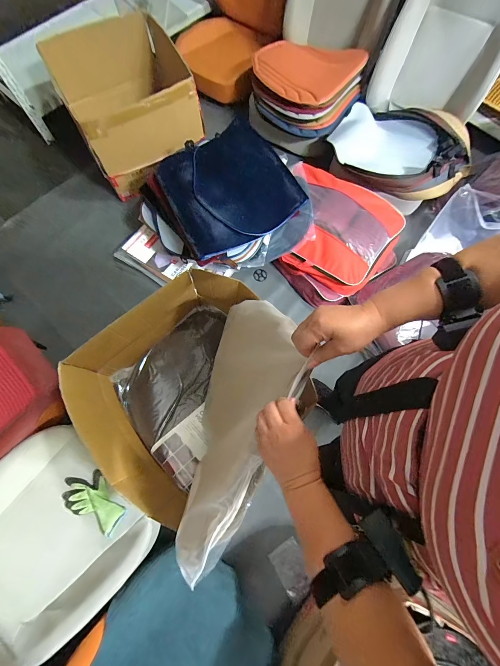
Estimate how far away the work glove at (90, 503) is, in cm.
83.4
